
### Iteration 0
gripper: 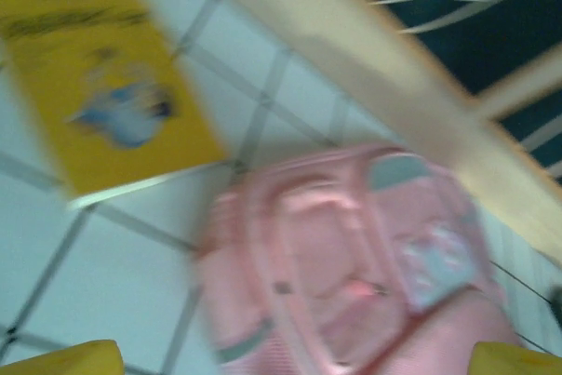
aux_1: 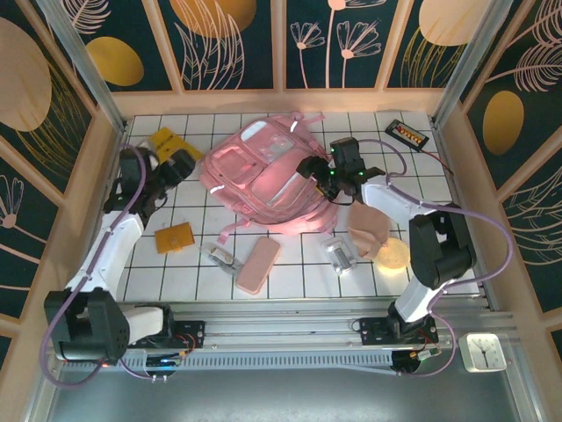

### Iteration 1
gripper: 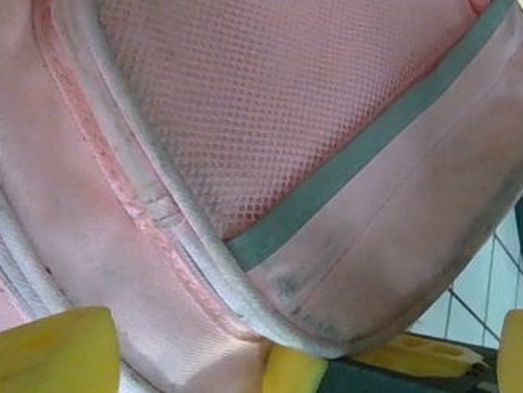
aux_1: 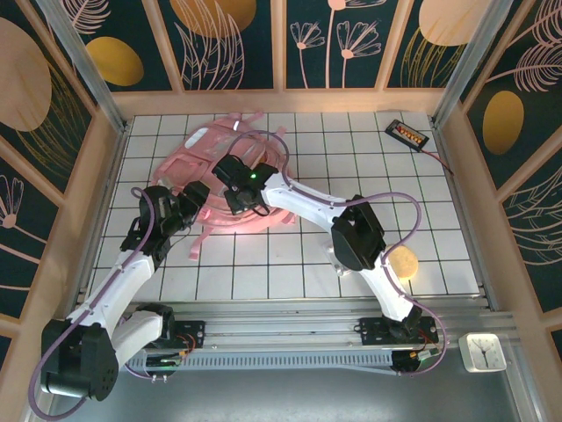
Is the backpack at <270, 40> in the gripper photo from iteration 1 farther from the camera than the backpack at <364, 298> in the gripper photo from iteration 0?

No.

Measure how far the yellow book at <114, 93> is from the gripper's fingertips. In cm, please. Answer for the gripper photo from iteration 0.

28.6 centimeters.

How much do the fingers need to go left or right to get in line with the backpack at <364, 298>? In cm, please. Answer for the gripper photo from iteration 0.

Right: 6.8 centimeters.

